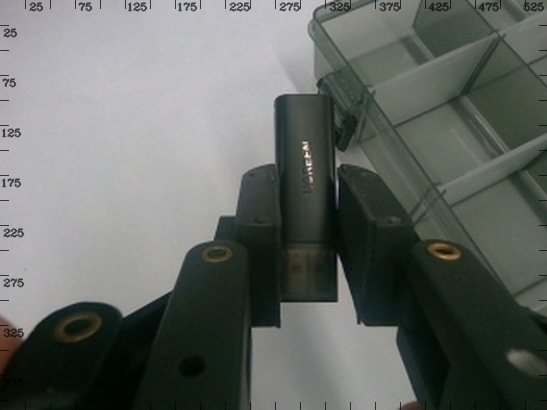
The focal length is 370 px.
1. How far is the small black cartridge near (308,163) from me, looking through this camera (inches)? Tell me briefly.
Around 3.8 in.
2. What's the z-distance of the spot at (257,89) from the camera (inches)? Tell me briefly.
7.9 in from the camera.
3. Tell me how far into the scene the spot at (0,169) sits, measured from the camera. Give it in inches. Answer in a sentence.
It's about 7.7 in away.
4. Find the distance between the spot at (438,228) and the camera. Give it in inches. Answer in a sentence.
It's 5.5 in away.
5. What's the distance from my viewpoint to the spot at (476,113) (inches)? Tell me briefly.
Around 7.3 in.
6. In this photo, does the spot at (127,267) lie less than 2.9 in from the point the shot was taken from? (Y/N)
N
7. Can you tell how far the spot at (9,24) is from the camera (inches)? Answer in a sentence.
I'd estimate 9.1 in.
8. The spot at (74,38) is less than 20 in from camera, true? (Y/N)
Y
